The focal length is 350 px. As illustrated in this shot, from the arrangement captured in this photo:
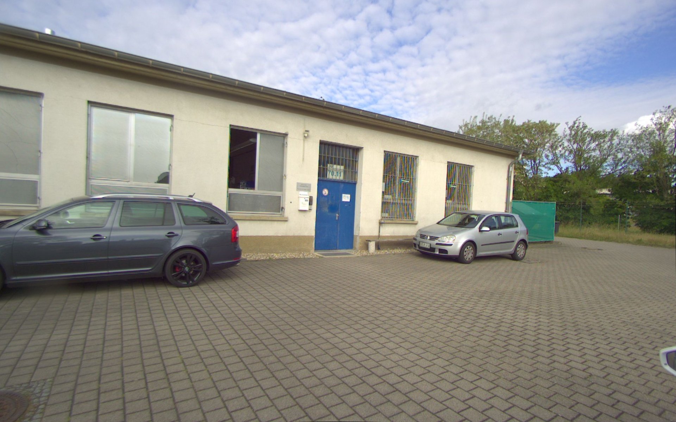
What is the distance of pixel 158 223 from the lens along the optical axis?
5.62m

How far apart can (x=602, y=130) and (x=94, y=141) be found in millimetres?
45849

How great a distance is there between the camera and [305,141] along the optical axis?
9.99 m

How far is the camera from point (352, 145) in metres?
11.2

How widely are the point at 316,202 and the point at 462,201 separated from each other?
21.7 feet

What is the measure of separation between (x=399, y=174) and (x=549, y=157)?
3530 cm

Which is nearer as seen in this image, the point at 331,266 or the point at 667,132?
the point at 331,266

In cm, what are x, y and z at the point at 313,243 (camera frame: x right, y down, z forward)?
(-84, 89, 1067)

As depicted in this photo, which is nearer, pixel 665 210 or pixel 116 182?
pixel 116 182

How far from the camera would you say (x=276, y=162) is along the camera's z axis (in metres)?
9.71

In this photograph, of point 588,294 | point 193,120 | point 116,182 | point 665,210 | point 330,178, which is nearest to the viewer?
point 588,294

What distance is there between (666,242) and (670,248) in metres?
2.52

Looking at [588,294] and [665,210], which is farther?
[665,210]

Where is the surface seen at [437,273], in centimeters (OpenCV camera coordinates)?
(216, 127, 769)

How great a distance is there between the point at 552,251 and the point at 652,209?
29.1 meters

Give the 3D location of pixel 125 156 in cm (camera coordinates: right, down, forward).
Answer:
(-479, -122, 774)

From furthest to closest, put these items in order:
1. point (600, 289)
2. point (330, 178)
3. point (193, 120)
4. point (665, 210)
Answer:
point (665, 210)
point (330, 178)
point (193, 120)
point (600, 289)

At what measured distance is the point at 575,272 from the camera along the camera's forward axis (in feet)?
29.4

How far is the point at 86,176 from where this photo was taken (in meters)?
7.36

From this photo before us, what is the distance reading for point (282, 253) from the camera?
30.9 feet

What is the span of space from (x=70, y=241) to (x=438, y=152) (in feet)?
37.3

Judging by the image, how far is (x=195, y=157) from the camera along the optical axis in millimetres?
8397

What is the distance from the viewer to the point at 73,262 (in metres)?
4.94
